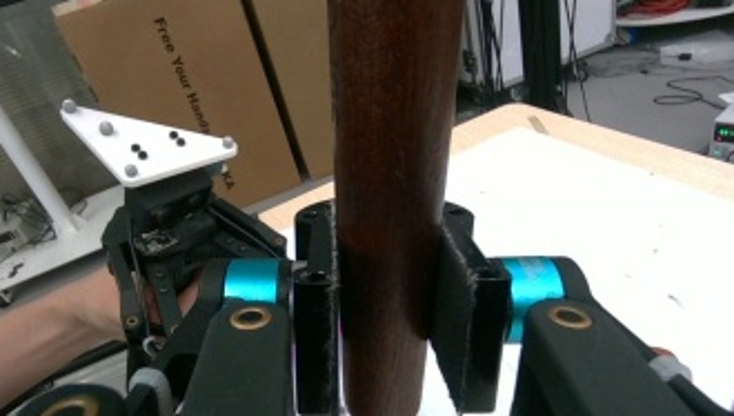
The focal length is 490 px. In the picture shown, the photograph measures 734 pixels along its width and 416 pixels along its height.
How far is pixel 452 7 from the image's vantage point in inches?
2.78

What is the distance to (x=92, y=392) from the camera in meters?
0.05

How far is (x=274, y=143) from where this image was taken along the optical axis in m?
2.06

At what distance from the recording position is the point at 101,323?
0.34 metres

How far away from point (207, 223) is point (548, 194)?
1.182ft

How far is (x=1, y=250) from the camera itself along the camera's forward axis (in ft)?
6.99

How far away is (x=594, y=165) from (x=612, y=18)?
7.724 feet

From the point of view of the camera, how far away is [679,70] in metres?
2.29

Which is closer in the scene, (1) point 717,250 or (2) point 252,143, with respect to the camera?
(1) point 717,250

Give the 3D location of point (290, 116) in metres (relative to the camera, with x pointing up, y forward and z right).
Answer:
(0.383, 2.027, -0.326)

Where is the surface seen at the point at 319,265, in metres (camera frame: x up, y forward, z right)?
(-0.010, 0.080, -0.008)

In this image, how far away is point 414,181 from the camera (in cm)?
8.0

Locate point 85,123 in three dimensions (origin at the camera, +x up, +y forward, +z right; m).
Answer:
(0.046, 0.250, -0.152)

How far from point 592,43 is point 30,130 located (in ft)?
9.48

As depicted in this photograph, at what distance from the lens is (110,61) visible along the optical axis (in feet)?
5.53

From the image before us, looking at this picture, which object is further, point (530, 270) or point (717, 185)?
point (717, 185)

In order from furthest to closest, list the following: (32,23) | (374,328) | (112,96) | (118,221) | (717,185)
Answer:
(32,23), (112,96), (717,185), (118,221), (374,328)

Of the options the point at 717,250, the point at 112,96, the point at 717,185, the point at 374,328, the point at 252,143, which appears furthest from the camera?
the point at 252,143

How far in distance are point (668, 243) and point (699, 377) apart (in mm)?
135

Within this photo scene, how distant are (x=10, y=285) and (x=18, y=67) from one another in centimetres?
109.1

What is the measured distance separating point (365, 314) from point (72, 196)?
2984mm

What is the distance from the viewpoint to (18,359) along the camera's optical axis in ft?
1.15
